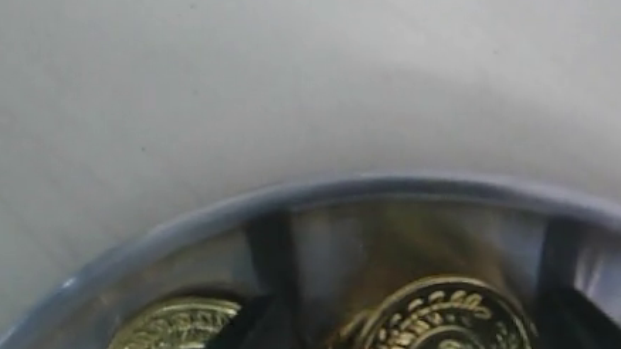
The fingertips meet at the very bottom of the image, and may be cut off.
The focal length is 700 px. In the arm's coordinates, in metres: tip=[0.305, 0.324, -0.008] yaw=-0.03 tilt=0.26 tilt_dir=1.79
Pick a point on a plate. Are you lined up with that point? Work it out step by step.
Plate: at (379, 187)
Spot straight below the gripper: (412, 346)
Error right in the image ≈ -0.007 m
Error up in the image ≈ 0.027 m
Image right, in the arm's axes = (cos(yaw), sin(yaw)) = (cos(-0.03), sin(-0.03)) = (1.000, -0.030)
Image up, in the arm's axes = (-sin(yaw), cos(yaw)) = (0.030, 1.000)
Move = error right × image right + error up × image up = -0.007 × (1.000, -0.030) + 0.027 × (0.030, 1.000) = (-0.006, 0.027) m
Target = tip + move = (0.305, 0.324) + (-0.006, 0.027) = (0.299, 0.351) m
Distance to move = √((-0.006)² + 0.027²) = 0.028 m
Lined up (within 0.02 m)? 0.028 ≥ 0.02, so no
